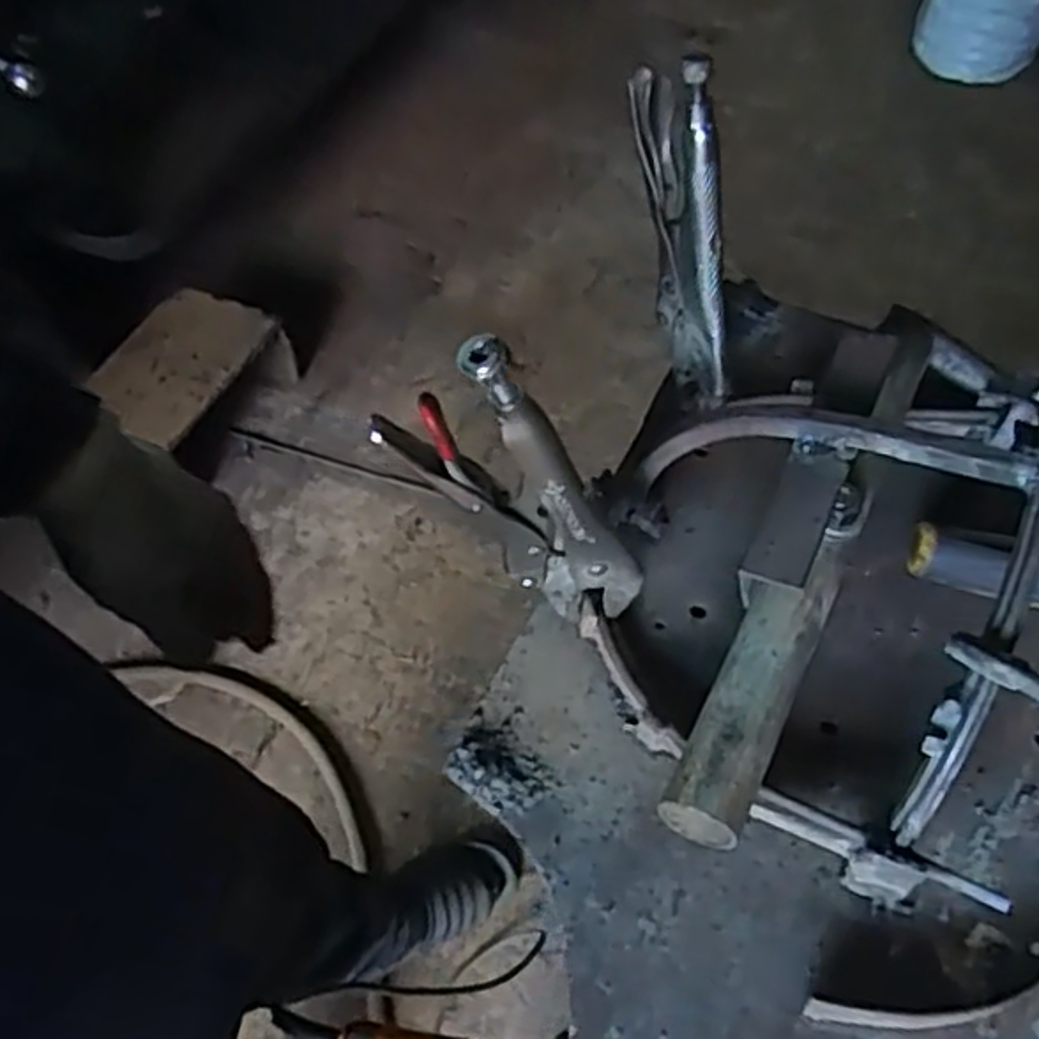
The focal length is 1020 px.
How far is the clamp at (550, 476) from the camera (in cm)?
36.5
